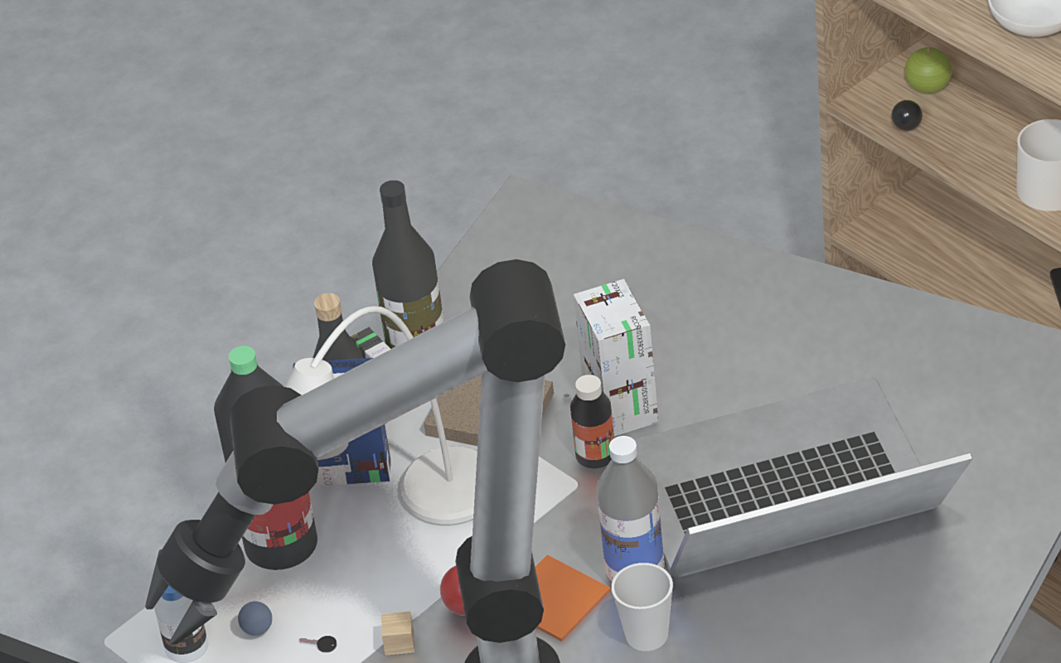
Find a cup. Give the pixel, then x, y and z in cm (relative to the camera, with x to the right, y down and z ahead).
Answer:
(643, 604), at (12.9, 31.2, 374.1)

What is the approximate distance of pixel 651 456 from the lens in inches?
154.63

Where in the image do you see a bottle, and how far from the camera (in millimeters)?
(404, 271), 3928 millimeters

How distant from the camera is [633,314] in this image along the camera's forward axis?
3.884 m

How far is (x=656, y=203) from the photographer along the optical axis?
218.62 inches

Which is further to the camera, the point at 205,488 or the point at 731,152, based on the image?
the point at 731,152

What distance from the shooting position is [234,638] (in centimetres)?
379.0

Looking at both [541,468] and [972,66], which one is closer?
[541,468]

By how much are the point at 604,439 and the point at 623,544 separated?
0.217 m

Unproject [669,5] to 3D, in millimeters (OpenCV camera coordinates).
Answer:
(251, -591, 5938)

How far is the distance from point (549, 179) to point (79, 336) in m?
0.846

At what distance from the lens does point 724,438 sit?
393.8cm

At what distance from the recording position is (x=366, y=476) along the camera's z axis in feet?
12.937

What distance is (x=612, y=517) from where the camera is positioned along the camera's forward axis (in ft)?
12.135

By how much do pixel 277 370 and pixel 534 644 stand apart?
1780 mm

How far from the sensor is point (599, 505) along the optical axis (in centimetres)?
370.9

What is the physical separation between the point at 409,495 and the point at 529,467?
50.6 cm

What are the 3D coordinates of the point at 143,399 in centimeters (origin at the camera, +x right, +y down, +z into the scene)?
(-62.7, 11.1, 531.8)

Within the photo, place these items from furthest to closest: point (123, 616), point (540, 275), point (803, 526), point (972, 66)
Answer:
point (123, 616) → point (972, 66) → point (803, 526) → point (540, 275)
